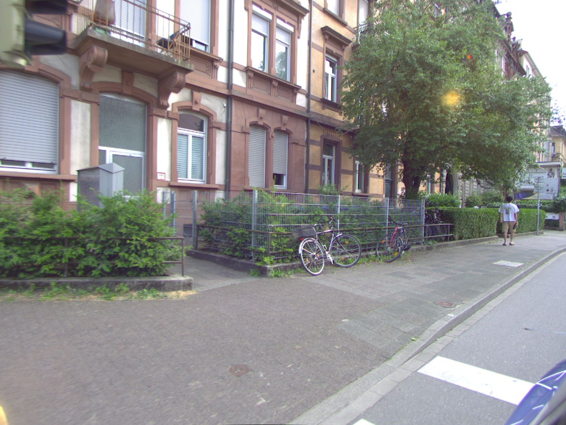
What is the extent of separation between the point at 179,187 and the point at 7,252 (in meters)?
5.38

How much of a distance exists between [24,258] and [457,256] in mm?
9487

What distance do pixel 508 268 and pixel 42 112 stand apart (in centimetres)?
1090

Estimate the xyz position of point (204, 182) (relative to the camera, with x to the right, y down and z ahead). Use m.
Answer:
(-2.35, -0.86, 10.38)

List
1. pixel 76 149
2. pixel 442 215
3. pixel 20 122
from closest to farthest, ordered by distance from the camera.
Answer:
1. pixel 20 122
2. pixel 76 149
3. pixel 442 215

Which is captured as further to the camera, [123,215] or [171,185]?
[171,185]

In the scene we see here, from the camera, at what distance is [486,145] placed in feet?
35.2

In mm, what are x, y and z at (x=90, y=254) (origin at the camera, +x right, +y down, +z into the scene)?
(-2791, 589, 4962)

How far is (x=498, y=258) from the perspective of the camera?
9.60m

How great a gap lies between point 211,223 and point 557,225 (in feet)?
89.1

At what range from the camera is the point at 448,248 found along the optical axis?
1094cm

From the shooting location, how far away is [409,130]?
35.0 feet

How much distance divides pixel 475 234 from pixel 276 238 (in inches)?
390

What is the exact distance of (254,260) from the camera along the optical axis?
664 cm

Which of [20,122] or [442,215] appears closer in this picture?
[20,122]

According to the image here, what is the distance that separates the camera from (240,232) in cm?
712

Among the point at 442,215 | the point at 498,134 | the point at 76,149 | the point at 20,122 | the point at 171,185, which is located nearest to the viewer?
the point at 20,122

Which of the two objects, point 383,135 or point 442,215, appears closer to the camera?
point 383,135

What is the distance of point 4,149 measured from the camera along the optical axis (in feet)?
23.0

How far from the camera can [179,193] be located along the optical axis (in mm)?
9771

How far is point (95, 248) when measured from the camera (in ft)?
16.4

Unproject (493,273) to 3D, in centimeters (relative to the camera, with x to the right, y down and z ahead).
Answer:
(435, 122, 753)

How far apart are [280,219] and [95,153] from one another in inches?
189
